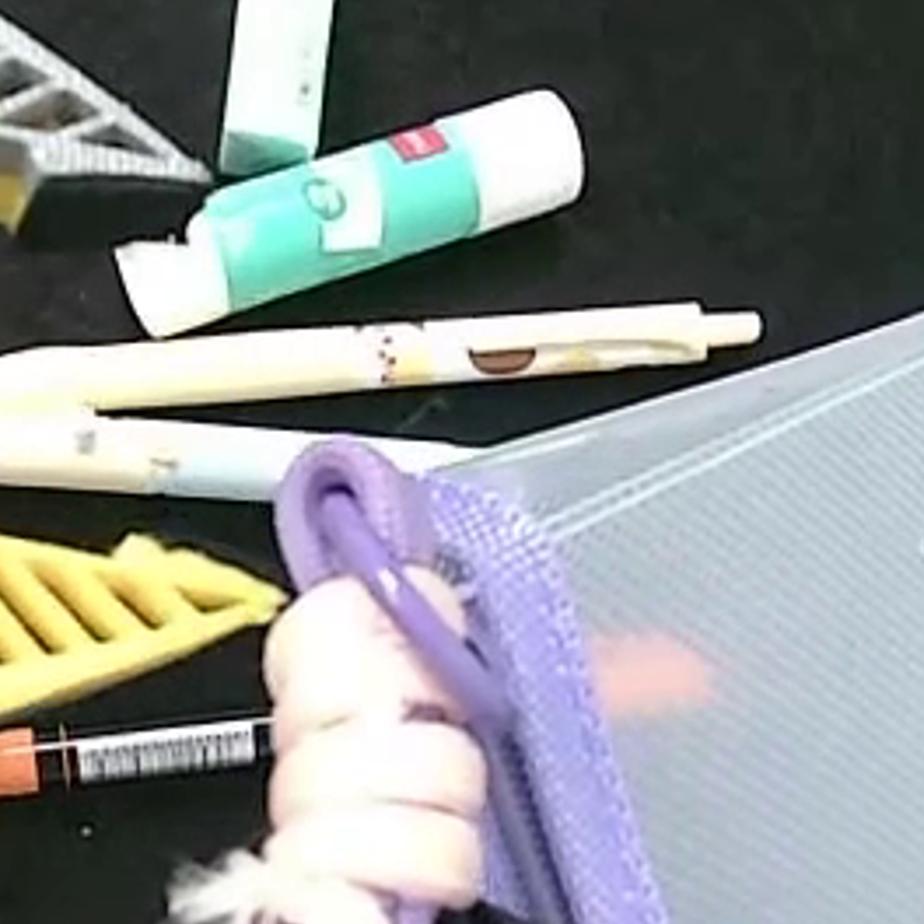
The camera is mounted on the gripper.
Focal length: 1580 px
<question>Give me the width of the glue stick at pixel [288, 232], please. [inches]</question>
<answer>roughly 0.7 inches</answer>
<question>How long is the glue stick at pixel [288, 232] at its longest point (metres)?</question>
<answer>roughly 0.083 metres</answer>
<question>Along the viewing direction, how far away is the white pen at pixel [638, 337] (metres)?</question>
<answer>roughly 0.279 metres</answer>
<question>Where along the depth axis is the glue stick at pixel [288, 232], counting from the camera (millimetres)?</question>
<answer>roughly 262 millimetres</answer>
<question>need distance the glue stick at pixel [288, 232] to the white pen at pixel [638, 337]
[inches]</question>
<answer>roughly 2.5 inches</answer>
